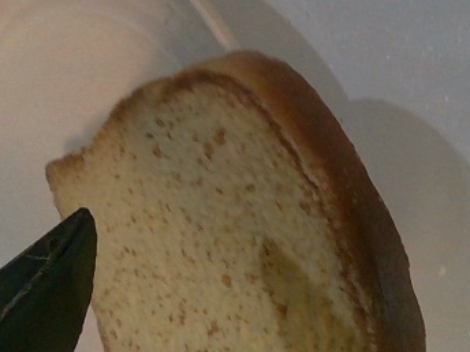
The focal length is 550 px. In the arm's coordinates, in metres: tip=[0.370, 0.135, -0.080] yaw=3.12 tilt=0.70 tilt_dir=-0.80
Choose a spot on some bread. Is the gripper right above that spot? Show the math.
Bread: at (247, 255)
Going straight down, the gripper lands at: (348, 215)
Offset right in the image ≈ -0.030 m
Offset up in the image ≈ -0.016 m
Image right, in the arm's axes = (cos(yaw), sin(yaw)) = (cos(3.12), sin(3.12)) = (-1.000, 0.022)
Image up, in the arm's axes = (-sin(yaw), cos(yaw)) = (-0.022, -1.000)
Move = offset right × image right + offset up × image up = -0.030 × (-1.000, 0.022) + (-0.016) × (-0.022, -1.000) = (0.030, 0.015) m
New position = tip + move = (0.370, 0.135) + (0.030, 0.015) = (0.400, 0.150) m
Length of the move = √(0.030² + 0.015²) = 0.034 m
Lined up (within 0.02 m)? 0.034 ≥ 0.02, so no
